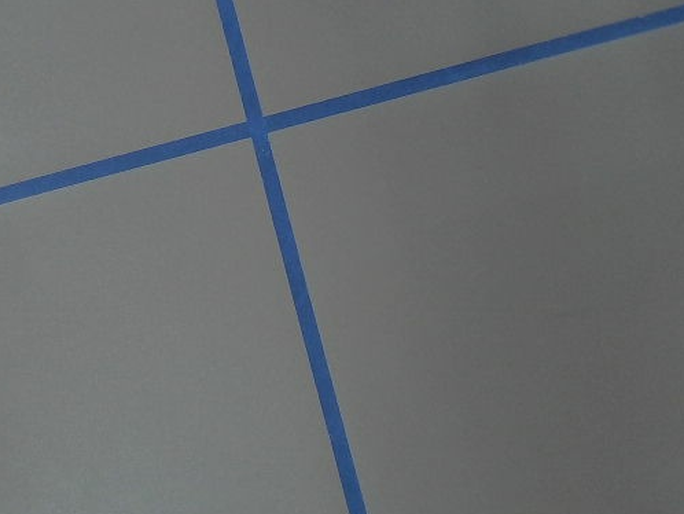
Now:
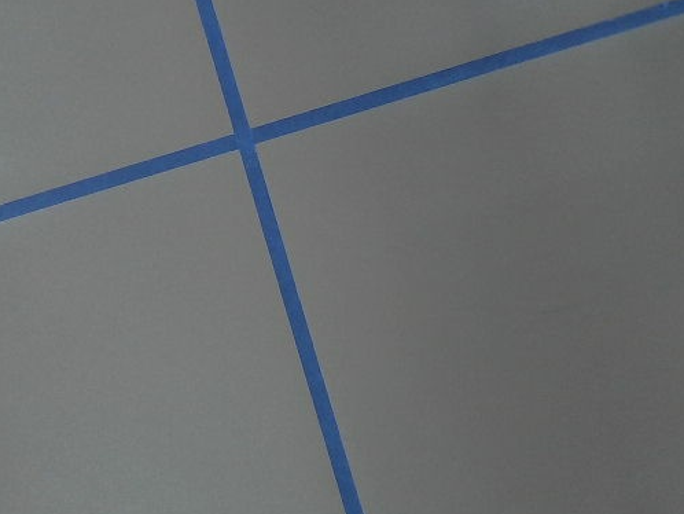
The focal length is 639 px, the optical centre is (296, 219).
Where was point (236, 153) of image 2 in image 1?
[249, 141]
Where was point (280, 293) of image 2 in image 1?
[289, 286]
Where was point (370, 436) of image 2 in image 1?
[375, 434]
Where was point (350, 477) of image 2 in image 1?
[354, 474]
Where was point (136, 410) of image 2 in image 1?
[139, 400]
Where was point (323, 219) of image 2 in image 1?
[336, 212]
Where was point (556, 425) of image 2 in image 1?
[565, 429]
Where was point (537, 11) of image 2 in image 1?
[565, 5]
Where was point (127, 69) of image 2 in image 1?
[138, 50]
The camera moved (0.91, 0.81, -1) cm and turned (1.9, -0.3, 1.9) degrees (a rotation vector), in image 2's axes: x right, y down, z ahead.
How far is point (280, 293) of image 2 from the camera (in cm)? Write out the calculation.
In image 1: (289, 286)
Lens distortion: small
Corrected for the turn = (289, 286) rotated by (-1.9, 0.3, -1.9) degrees = (295, 308)
Parallax in x = 295 − 280 = 15 px
Pixels from centre = 295 − 296 = -1 px
Depth = (focal length × move right − pixels from centre × move ahead) ÷ parallax = (639 × 0.91 − (-1) × (-1)) ÷ 15 = (581.49 − 1) ÷ 15 = 580.49 ÷ 15 = 38.7 cm
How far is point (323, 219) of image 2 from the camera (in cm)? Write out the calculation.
In image 1: (336, 212)
Lens distortion: small
Corrected for the turn = (336, 212) rotated by (-1.9, 0.3, -1.9) degrees = (339, 232)
Parallax in x = 339 − 323 = 16 px
Pixels from centre = 339 − 296 = 43 px
Depth = (focal length × move right − pixels from centre × move ahead) ÷ parallax = (639 × 0.91 − 43 × (-1)) ÷ 16 = (581.49 − (-43)) ÷ 16 = 624.49 ÷ 16 = 39.0 cm
